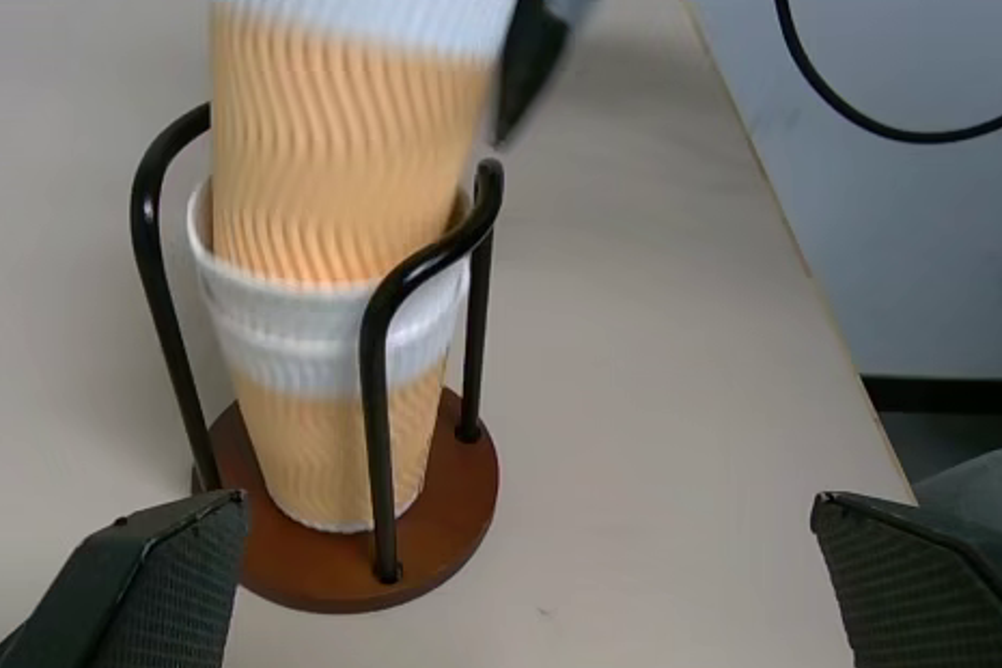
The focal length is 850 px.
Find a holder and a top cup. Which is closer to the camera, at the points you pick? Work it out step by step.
Holder: pixel (311, 569), depth ≈ 27.1 cm
Top cup: pixel (358, 42), depth ≈ 16.3 cm
Compare the depths: 16.3 < 27.1
Closer to the camera: top cup
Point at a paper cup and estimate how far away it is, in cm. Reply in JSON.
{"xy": [296, 384], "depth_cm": 22.3}
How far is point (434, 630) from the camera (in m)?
0.270
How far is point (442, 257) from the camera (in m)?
0.188
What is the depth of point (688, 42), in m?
0.492
